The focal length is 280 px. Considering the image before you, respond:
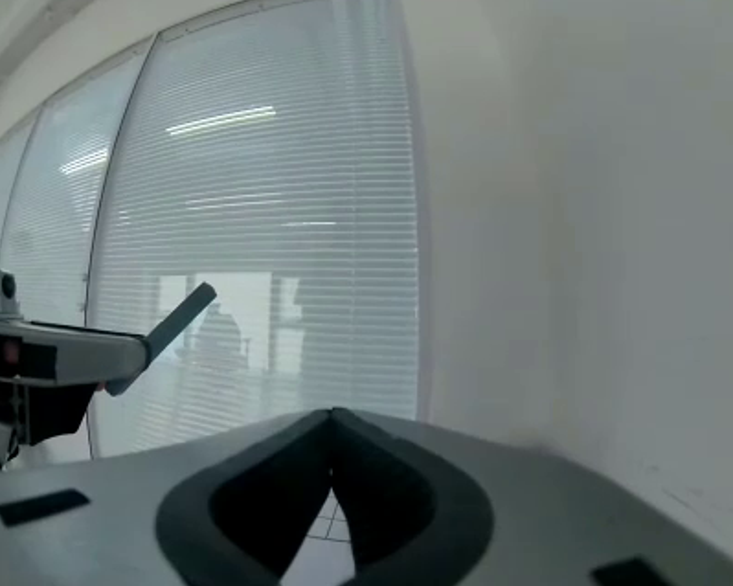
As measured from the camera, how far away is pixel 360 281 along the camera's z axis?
0.639 m

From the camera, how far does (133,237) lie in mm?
681

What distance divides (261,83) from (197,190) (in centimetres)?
39.8

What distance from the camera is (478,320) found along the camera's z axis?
58.6 cm

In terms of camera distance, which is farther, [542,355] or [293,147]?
[293,147]

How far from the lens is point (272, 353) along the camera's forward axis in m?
0.641

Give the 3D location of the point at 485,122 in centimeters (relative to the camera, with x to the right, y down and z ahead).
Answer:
(31.3, -42.7, 61.5)

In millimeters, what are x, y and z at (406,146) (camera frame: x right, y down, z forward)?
(108, -369, 649)

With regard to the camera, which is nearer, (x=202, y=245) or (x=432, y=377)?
(x=432, y=377)

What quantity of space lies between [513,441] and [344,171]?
75.0 cm

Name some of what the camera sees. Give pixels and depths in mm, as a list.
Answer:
- knife (177,318): 164 mm

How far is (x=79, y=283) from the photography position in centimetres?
66.9

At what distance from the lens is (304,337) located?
2.099 feet

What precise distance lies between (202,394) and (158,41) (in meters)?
1.498

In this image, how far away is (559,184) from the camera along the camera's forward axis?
51.0 cm

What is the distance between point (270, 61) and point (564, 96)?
2.762ft

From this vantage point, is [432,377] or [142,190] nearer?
[432,377]

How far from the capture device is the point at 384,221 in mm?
643
